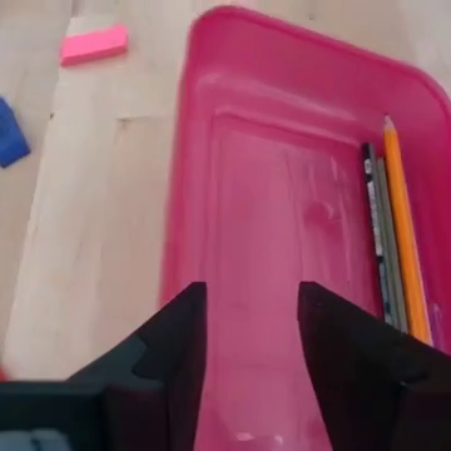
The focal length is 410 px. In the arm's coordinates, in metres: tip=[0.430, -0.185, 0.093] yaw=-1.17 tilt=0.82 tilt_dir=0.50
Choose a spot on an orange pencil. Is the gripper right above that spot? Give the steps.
Orange pencil: at (401, 206)
Going straight down, the gripper lands at: (253, 346)
Gap right in the picture ≈ 0.075 m
Gap up in the picture ≈ 0.067 m
Picture right, in the arm's axes = (cos(yaw), sin(yaw)) = (cos(-1.17), sin(-1.17)) = (0.390, -0.921)
Picture up, in the arm's axes = (-sin(yaw), cos(yaw)) = (0.921, 0.390)
Move = gap right · picture right + gap up · picture up = 0.075 · (0.390, -0.921) + 0.067 · (0.921, 0.390) = (0.091, -0.043) m
Target = tip + move = (0.430, -0.185) + (0.091, -0.043) = (0.521, -0.228) m
Distance to move = √(0.091² + (-0.043)²) = 0.101 m
Lined up (within 0.02 m)? 0.101 ≥ 0.02, so no
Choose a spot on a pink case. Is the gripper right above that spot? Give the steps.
Pink case: at (290, 94)
Going straight down, the gripper lands at: (253, 346)
Gap right in the picture ≈ 0.023 m
Gap up in the picture ≈ 0.122 m
Picture right, in the arm's axes = (cos(yaw), sin(yaw)) = (cos(-1.17), sin(-1.17)) = (0.390, -0.921)
Picture up, in the arm's axes = (-sin(yaw), cos(yaw)) = (0.921, 0.390)
Move = gap right · picture right + gap up · picture up = 0.023 · (0.390, -0.921) + 0.122 · (0.921, 0.390) = (0.121, 0.026) m
Target = tip + move = (0.430, -0.185) + (0.121, 0.026) = (0.551, -0.159) m
Distance to move = √(0.121² + 0.026²) = 0.124 m
Lined up (within 0.02 m)? 0.124 ≥ 0.02, so no
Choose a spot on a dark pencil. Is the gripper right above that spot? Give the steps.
Dark pencil: at (370, 157)
Going straight down, the gripper lands at: (253, 346)
Gap right in the picture ≈ 0.065 m
Gap up in the picture ≈ 0.097 m
Picture right, in the arm's axes = (cos(yaw), sin(yaw)) = (cos(-1.17), sin(-1.17)) = (0.390, -0.921)
Picture up, in the arm's axes = (-sin(yaw), cos(yaw)) = (0.921, 0.390)
Move = gap right · picture right + gap up · picture up = 0.065 · (0.390, -0.921) + 0.097 · (0.921, 0.390) = (0.115, -0.022) m
Target = tip + move = (0.430, -0.185) + (0.115, -0.022) = (0.545, -0.207) m
Distance to move = √(0.115² + (-0.022)²) = 0.117 m
Lined up (within 0.02 m)? 0.117 ≥ 0.02, so no
